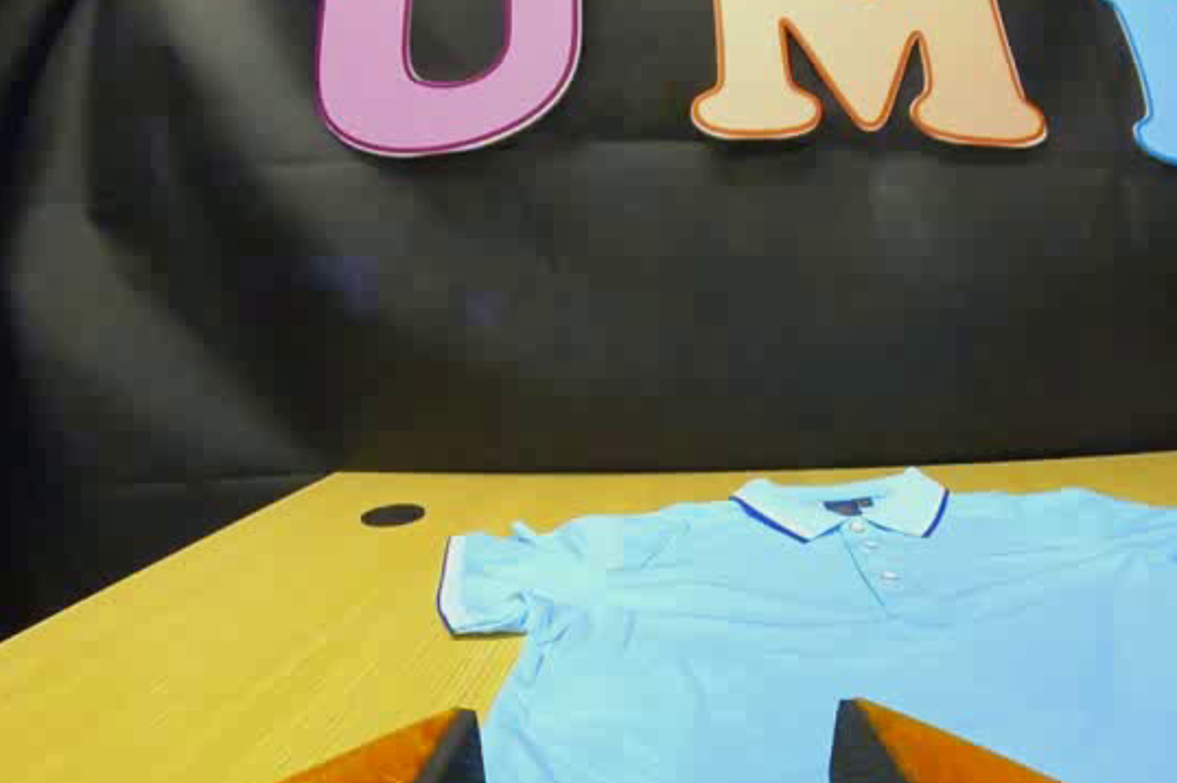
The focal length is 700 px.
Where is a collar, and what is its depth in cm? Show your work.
Position in the image: (906, 497)
Endpoints: (742, 506), (946, 502)
Size in pixels = √((946 − 742)² + (506 − 502)²) = 204 px
True size ≈ 15.1 cm
Depth = focal length × true size ÷ size in pixels = 700 × 15.1 ÷ 204 = 51.8 cm
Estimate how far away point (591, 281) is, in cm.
59.6
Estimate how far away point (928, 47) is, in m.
0.51
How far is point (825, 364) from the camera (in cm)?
60.1
